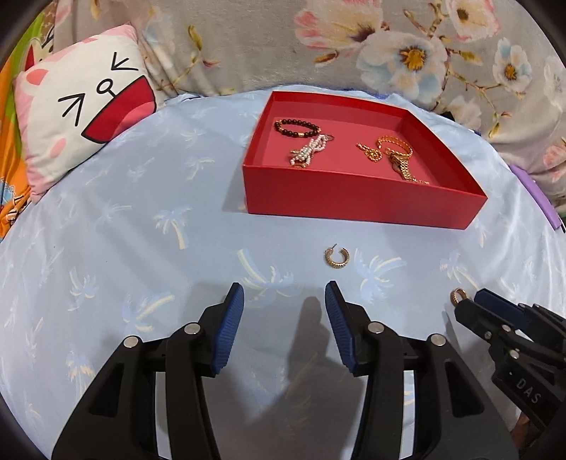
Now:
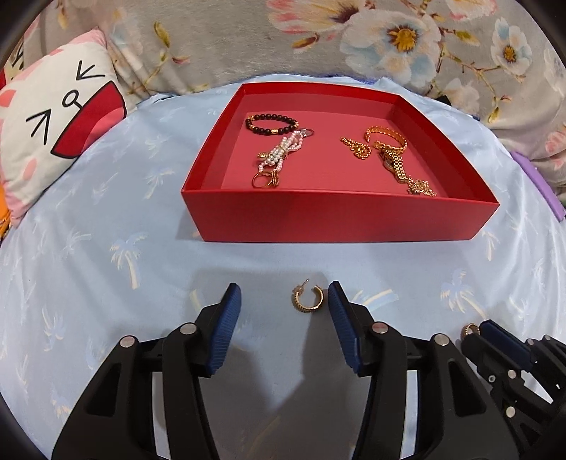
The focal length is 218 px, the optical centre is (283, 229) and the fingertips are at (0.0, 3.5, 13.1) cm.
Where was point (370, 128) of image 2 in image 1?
[381, 137]
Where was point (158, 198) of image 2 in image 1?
[200, 180]
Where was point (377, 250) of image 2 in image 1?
[389, 229]
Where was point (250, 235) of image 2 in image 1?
[289, 208]
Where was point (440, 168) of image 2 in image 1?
[440, 172]
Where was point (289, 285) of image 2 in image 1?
[320, 249]
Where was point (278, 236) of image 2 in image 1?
[310, 211]
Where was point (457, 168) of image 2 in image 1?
[455, 172]
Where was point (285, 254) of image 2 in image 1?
[316, 225]
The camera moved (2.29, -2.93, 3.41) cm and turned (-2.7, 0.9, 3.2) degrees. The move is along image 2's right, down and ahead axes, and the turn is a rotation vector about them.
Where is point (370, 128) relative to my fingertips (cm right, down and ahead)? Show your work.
Same point in image 1: (381, 137)
Lens distortion: too large to triangulate
Estimated depth ~ 25.1 cm
Right of the camera ~ 11.6 cm
Down from the camera ~ -13.5 cm
From the fingertips = (right, down, depth) - fingertips = (11.6, -13.5, 25.1) - (0.0, 3.5, 13.1) = (11.6, -17.0, 12.0) cm
Would closing now pinch that exact spot? no
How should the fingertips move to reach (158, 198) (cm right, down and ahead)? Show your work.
Same point in image 1: (200, 180)
Lens distortion: too large to triangulate
Estimated depth ~ 18.0 cm
Right of the camera ~ -11.8 cm
Down from the camera ~ -3.0 cm
From the fingertips = (right, down, depth) - fingertips = (-11.8, -3.0, 18.0) - (0.0, 3.5, 13.1) = (-11.8, -6.5, 4.9) cm
Would closing now pinch that exact spot? no
